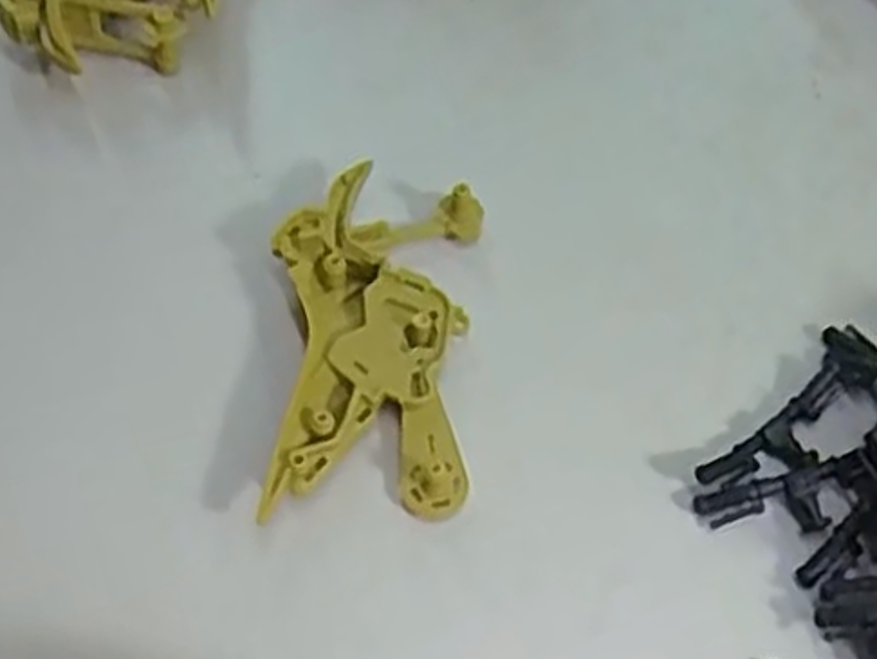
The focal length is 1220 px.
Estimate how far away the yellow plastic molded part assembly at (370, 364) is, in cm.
31.1
